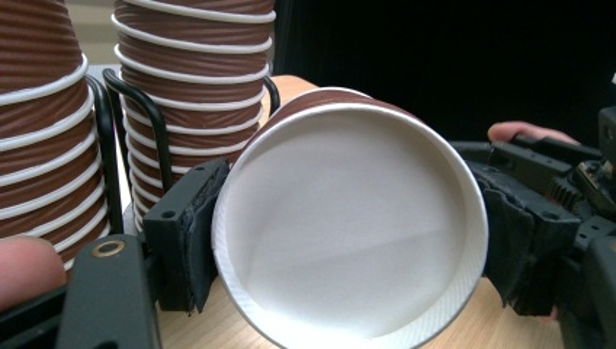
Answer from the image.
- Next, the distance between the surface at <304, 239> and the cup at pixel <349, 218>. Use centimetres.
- Roughly 1.3 cm.
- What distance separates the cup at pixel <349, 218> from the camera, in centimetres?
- Roughly 8.4 cm.
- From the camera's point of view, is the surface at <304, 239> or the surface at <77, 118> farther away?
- The surface at <77, 118>.
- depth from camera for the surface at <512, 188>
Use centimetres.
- Roughly 8.1 cm.
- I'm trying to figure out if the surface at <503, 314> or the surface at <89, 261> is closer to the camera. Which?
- The surface at <89, 261>.
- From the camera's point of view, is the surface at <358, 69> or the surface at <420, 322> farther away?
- The surface at <358, 69>.
